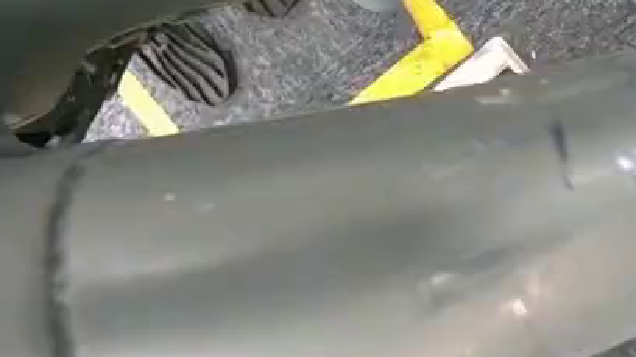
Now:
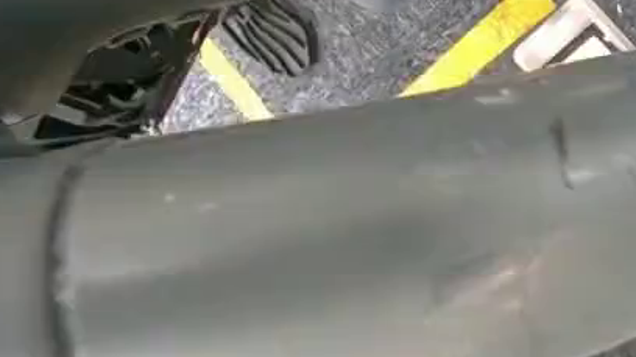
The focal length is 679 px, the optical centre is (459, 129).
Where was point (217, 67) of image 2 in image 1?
[132, 94]
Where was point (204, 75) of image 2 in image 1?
[117, 101]
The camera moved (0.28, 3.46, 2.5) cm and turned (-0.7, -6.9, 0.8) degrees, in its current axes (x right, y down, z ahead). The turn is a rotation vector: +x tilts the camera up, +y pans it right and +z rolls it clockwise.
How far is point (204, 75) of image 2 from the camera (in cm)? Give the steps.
Same point in image 1: (117, 101)
Lens distortion: small
With the camera's turn undone = (117, 101) rotated by (0.7, 6.9, -0.8) degrees = (214, 98)
Disparity in y = 98 - 75 = 23 px
Pixels from centre = 98 - 129 = -31 px
Depth = (focal length * move down - pixels from centre * move ahead) / disparity = (679 * 3.46 - (-31) * 2.5) / 23 = (2349.34 - (-77.5)) / 23 = 2426.84 / 23 = 105.5 cm
